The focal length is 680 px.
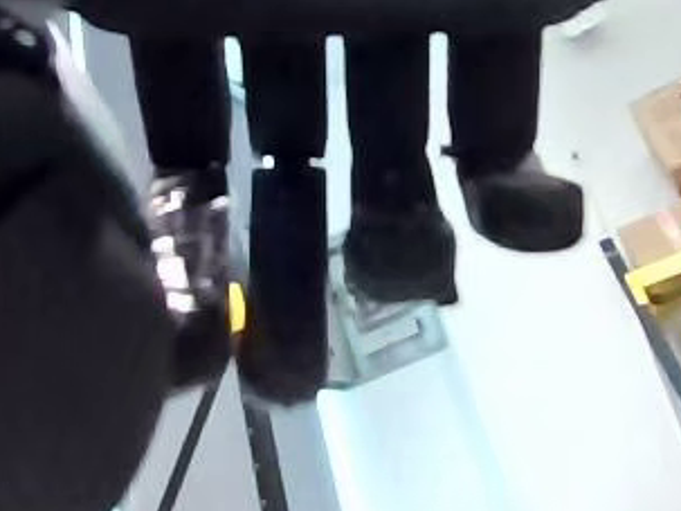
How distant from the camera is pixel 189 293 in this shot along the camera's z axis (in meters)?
0.097

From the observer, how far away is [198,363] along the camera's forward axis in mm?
92

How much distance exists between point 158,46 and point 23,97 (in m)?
0.055

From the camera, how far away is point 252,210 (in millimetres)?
112

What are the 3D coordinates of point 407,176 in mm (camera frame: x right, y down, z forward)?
(11, -13, 117)

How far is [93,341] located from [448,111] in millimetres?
75

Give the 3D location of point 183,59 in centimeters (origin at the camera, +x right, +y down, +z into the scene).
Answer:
(-2.6, -3.2, 10.7)

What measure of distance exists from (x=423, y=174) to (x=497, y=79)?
0.020m

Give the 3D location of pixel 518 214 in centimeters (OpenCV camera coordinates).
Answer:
(3.1, -0.7, 12.2)

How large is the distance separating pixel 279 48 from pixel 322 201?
27 millimetres

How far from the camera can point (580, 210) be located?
4.93 inches

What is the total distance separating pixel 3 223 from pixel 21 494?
28 mm

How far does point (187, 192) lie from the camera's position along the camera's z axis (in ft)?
0.378

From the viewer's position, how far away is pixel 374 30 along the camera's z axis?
0.245 feet

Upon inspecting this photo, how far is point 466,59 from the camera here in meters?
0.108

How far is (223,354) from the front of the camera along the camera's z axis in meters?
0.096

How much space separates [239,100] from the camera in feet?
0.390
